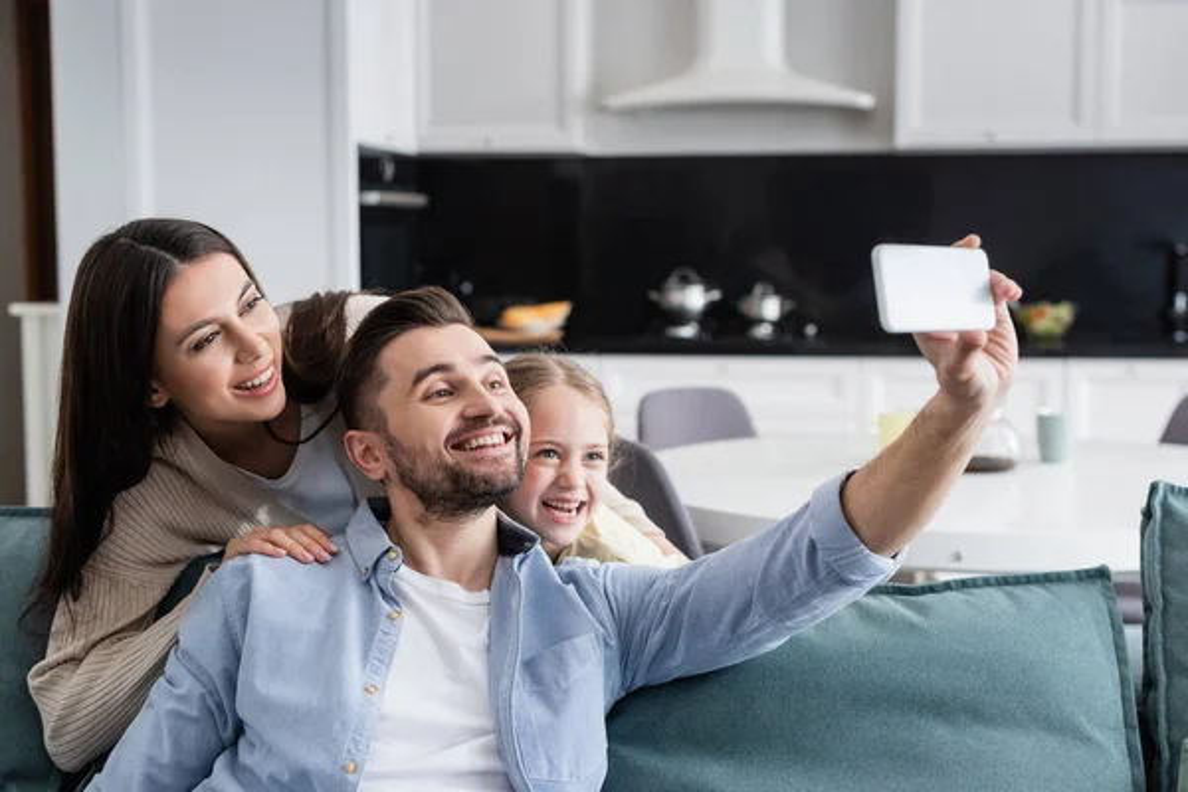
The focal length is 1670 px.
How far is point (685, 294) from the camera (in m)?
6.031
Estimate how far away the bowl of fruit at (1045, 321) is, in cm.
575.0
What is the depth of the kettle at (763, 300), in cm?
604.7
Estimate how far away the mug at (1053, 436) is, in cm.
354.7
